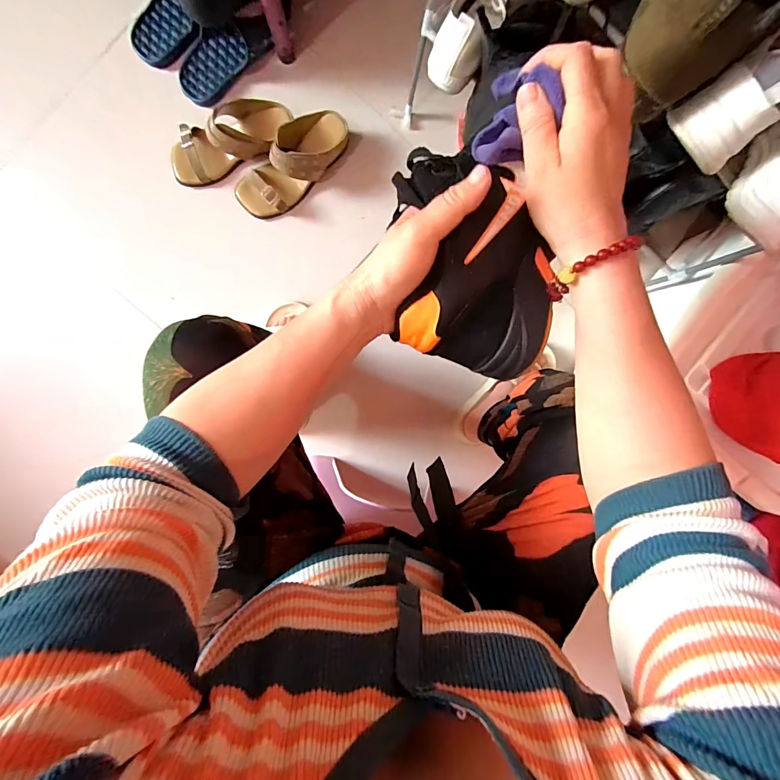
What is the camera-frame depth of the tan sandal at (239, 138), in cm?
69.0
